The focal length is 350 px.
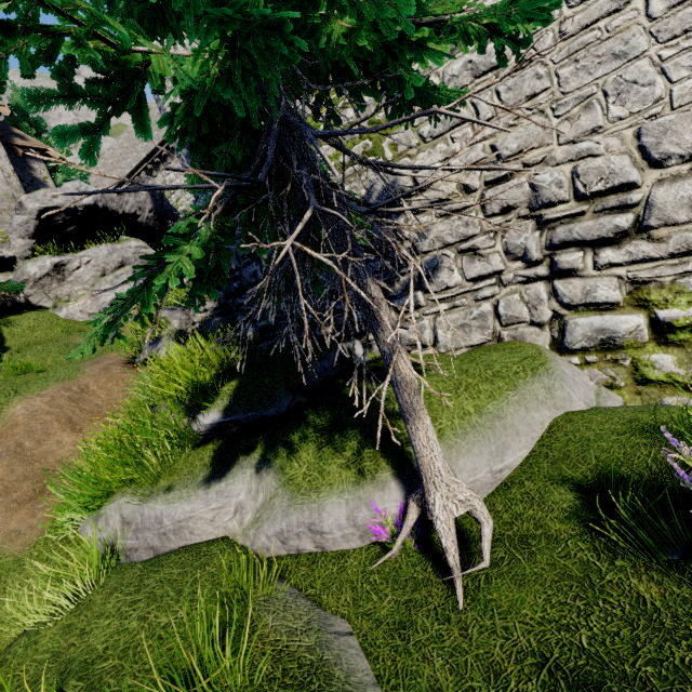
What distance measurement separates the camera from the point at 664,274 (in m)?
4.15

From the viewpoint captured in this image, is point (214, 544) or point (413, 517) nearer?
point (413, 517)

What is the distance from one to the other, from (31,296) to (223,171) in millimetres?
13793

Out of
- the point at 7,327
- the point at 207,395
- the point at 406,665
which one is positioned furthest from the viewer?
the point at 7,327

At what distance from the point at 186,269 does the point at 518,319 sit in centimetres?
453

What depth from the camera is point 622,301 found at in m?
4.40

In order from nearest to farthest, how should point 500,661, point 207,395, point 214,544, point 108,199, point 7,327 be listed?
1. point 500,661
2. point 214,544
3. point 207,395
4. point 7,327
5. point 108,199

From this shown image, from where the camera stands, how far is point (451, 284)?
5.41 m

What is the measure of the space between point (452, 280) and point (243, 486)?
4138 mm

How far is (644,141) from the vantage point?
4.16 metres

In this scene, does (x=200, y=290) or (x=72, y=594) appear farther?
(x=72, y=594)

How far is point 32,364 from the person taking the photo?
841cm

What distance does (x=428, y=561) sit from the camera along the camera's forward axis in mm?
3221

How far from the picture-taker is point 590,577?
8.02ft

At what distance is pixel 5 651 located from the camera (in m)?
3.62

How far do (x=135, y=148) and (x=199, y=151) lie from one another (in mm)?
29266

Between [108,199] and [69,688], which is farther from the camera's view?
[108,199]

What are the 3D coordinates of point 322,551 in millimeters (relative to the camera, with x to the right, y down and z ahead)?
(-246, 2179, 3660)

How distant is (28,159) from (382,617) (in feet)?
90.9

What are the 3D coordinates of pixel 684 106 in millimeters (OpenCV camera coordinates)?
(4087, -2888, 4172)

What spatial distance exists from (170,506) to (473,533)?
3.48 m

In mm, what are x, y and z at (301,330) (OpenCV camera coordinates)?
(-880, -308, 6789)

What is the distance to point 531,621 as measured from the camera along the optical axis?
234 cm
